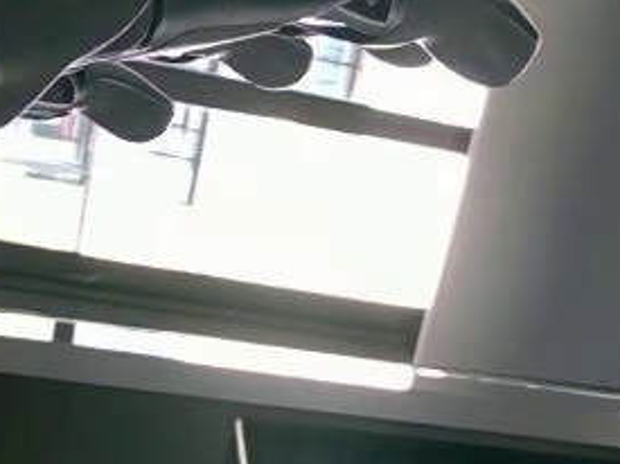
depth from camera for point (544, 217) 1.91 metres
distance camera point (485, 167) 1.89 metres
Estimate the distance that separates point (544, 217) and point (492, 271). 0.14 metres
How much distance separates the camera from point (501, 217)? 1.91 metres
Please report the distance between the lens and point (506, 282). 1.94 metres
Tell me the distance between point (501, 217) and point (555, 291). 0.19 metres
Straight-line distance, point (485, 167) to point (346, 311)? 0.45 metres
